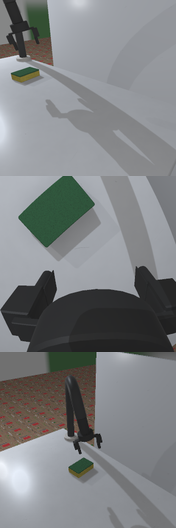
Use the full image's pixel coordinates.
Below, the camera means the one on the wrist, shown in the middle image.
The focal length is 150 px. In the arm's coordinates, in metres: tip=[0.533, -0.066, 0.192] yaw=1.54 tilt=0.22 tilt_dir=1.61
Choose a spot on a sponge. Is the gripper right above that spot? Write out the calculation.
Sponge: at (56, 210)
Where the gripper would land: (75, 241)
Gap right in the image ~ -0.031 m
Gap up in the image ~ 0.063 m
Image right, in the arm's axes = (cos(yaw), sin(yaw)) = (cos(1.54), sin(1.54)) = (0.031, 1.000)
Image up, in the arm's axes = (-sin(yaw), cos(yaw)) = (-1.000, 0.031)
Move = gap right * image right + gap up * image up = -0.031 * (0.031, 1.000) + 0.063 * (-1.000, 0.031) = (-0.064, -0.029) m
New position = tip + move = (0.533, -0.066) + (-0.064, -0.029) = (0.469, -0.095) m
Length of the move = sqrt((-0.064)**2 + (-0.029)**2) = 0.070 m
Lined up (within 0.02 m)? 0.070 >= 0.02, so no
